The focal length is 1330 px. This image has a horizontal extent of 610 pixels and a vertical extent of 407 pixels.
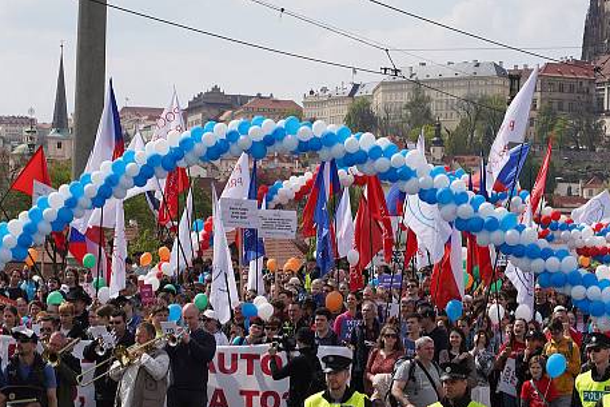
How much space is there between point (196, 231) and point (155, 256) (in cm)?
933

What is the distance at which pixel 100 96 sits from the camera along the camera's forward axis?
2225 centimetres

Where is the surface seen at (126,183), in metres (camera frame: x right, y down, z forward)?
(-1.98, -0.22, 14.83)

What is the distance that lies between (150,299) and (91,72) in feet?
17.3

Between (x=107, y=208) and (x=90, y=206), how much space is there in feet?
17.0

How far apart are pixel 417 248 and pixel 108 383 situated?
12.8m

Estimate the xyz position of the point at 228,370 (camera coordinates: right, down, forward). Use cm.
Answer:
(-77, 170, 1349)

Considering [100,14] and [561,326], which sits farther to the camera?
[100,14]

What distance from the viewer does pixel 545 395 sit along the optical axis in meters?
12.8

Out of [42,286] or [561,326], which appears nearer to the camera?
[561,326]

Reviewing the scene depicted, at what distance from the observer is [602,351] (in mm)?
9523

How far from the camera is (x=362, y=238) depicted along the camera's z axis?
2060 cm

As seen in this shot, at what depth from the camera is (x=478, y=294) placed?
70.2ft

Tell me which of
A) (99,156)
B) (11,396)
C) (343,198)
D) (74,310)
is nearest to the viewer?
(11,396)

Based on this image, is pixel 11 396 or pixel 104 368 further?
pixel 104 368

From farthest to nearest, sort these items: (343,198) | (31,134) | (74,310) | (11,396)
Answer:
(31,134) > (343,198) > (74,310) > (11,396)

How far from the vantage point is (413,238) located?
76.8ft

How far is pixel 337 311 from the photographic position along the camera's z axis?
18.6 metres

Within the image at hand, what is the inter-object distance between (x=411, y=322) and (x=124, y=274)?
6874mm

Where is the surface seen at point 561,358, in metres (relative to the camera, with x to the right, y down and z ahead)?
(2.38, 1.43, 12.23)

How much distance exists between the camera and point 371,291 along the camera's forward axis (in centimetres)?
1875

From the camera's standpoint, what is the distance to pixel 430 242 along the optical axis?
60.3ft

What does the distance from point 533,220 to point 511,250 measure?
8277 millimetres
